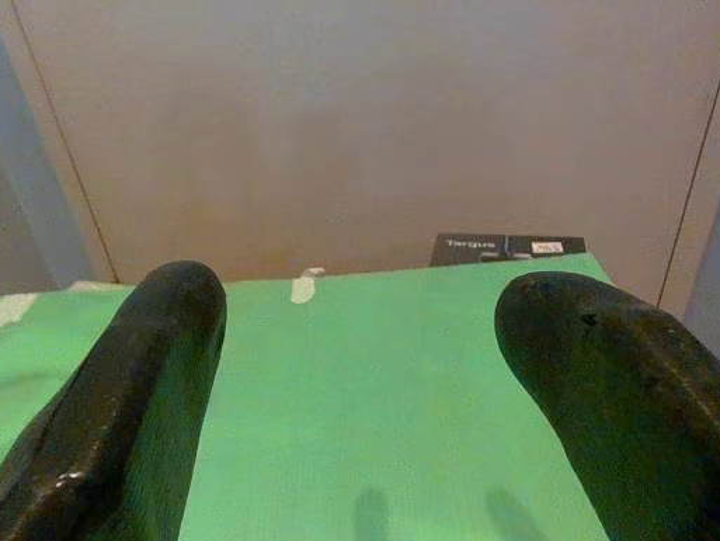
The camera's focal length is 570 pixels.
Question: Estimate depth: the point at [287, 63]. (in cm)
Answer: It's roughly 73.0 centimeters from the lens.

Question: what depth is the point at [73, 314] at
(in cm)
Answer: Depth: 46.3 centimeters.

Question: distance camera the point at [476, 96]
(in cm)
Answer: Looks like 72.5 centimeters.

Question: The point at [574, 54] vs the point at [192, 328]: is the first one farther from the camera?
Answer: Yes

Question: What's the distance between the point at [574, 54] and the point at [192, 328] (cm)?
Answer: It comes to 71.5 centimeters.

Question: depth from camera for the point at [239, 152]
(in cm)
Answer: It's 80.8 centimeters away.

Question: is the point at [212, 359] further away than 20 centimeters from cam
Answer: No

